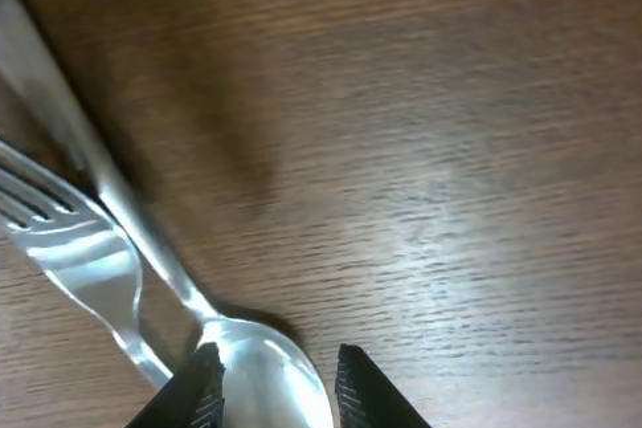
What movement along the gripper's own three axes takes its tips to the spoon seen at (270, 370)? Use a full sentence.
The hand-frame displacement from the fingertips to the spoon seen at (270, 370) is 0.1 inches left, 1.2 inches down and 1.1 inches forward.
